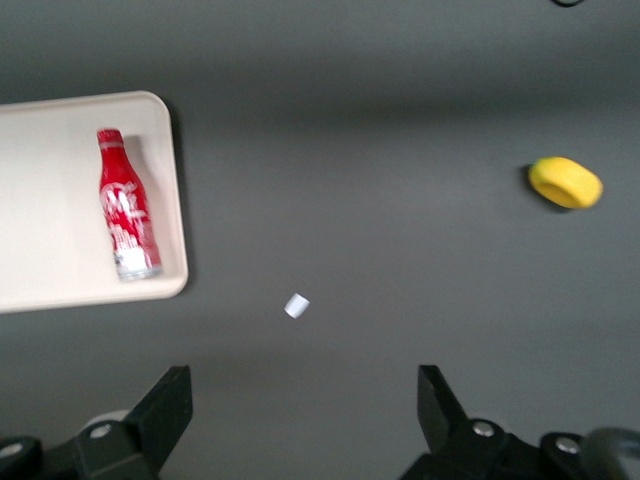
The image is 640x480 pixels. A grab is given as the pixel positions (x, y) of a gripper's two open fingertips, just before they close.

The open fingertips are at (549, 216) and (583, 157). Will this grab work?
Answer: Yes

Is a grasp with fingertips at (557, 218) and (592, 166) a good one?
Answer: Yes

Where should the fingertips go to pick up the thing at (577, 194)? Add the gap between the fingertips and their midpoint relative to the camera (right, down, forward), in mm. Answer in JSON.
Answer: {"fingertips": [[546, 206], [580, 162]], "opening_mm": 70, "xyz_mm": [303, -71, 485]}

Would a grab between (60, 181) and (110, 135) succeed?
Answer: No

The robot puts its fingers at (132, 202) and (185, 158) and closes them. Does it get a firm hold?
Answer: No

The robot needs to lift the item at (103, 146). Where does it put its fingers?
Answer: [[100, 213], [161, 204]]

